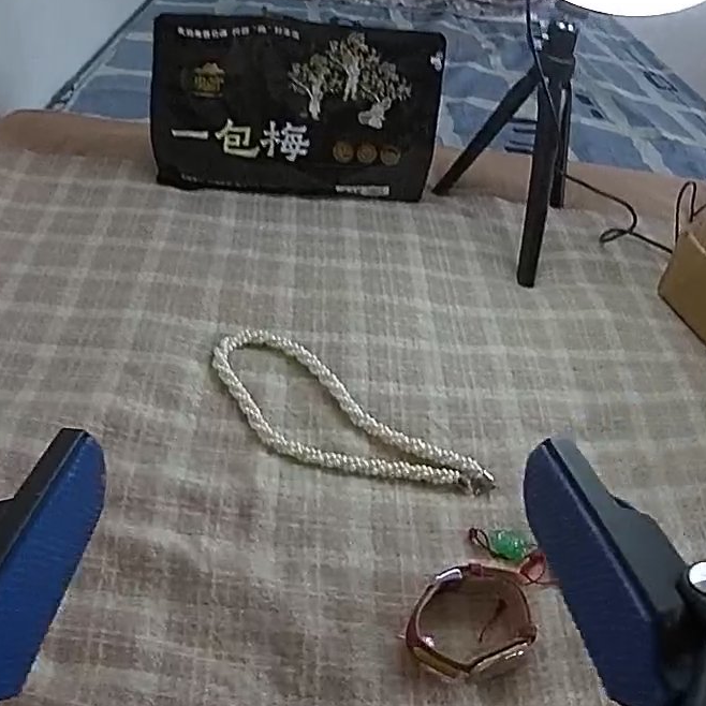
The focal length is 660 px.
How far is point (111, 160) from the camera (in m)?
0.570
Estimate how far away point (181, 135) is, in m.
0.523
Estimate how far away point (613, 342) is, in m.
0.443
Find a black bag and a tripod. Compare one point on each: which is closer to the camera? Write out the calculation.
Black bag: at (254, 102), depth ~ 51.8 cm
Tripod: at (553, 68), depth ~ 46.5 cm
Compare the depths: 46.5 < 51.8
Closer to the camera: tripod
